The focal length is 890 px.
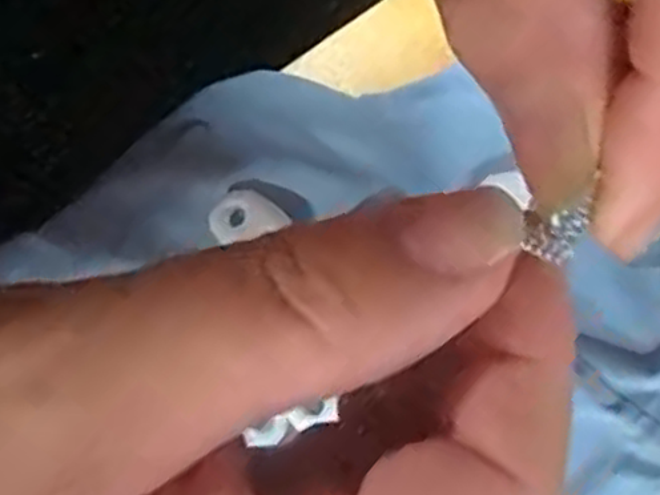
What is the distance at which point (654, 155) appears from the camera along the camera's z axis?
0.102 m

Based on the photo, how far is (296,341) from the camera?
0.106 meters

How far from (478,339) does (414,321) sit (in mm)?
12

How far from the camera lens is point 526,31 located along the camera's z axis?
11.0 centimetres

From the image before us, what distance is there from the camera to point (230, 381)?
106 mm

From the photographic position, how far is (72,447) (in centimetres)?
10.1

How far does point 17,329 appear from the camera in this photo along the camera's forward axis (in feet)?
0.344

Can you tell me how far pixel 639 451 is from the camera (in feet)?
0.635

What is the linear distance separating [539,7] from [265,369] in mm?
56

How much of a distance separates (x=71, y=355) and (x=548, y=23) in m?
0.068

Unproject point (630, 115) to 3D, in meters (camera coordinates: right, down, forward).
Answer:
(0.036, -0.016, 0.101)

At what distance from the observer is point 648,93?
0.324 feet

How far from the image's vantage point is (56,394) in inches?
4.00

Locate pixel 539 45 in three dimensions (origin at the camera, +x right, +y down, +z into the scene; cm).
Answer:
(2.7, -2.6, 11.0)

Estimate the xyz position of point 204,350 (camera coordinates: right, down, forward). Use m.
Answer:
(-0.013, 0.011, 0.105)
